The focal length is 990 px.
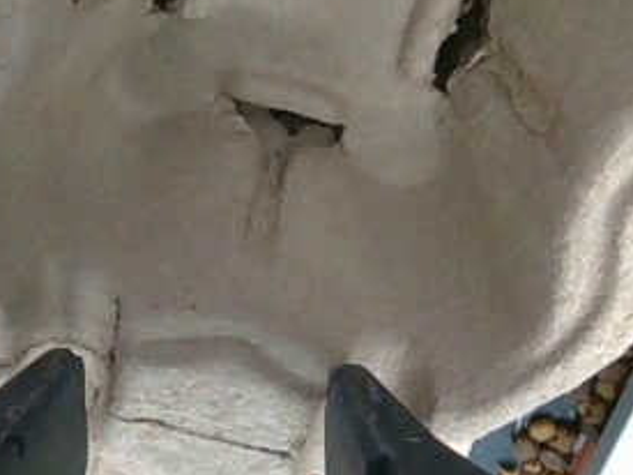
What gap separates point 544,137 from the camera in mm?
136

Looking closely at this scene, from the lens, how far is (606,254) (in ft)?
0.425

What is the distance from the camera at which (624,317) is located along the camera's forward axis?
13.3 cm

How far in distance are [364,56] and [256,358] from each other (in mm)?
51

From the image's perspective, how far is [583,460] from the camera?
269 mm

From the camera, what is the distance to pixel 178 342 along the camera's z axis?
13.9cm

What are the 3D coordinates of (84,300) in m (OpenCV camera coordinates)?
(-0.034, 0.009, 0.141)

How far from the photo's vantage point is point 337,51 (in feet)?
0.513

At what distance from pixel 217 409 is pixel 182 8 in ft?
0.200

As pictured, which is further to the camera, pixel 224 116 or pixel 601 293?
pixel 224 116

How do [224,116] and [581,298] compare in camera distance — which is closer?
[581,298]

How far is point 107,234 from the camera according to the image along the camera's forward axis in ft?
0.477

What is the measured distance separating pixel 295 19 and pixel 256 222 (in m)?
0.032

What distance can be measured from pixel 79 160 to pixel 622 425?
161 millimetres

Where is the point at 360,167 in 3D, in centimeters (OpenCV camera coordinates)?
(0.7, -1.2, 16.6)

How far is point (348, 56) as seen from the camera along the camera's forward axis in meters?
0.157

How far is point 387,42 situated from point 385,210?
2.7 cm

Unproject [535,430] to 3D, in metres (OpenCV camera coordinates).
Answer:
(0.058, 0.051, 0.267)

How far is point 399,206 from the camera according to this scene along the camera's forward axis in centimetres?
16.4

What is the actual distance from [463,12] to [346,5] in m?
0.018

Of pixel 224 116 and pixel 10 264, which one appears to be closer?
pixel 10 264
